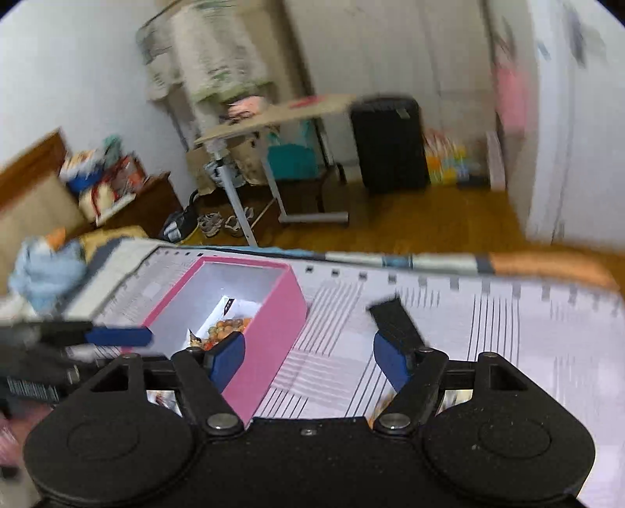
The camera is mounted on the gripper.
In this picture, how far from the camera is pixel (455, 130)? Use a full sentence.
Pixel (455, 130) sits 141.6 centimeters from the camera.

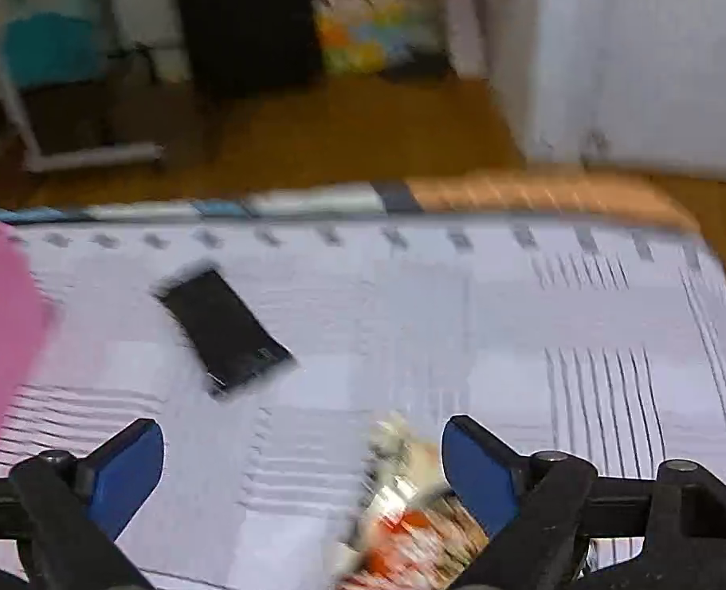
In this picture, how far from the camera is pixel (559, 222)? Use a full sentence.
Pixel (559, 222) sits 50.9 centimeters from the camera.

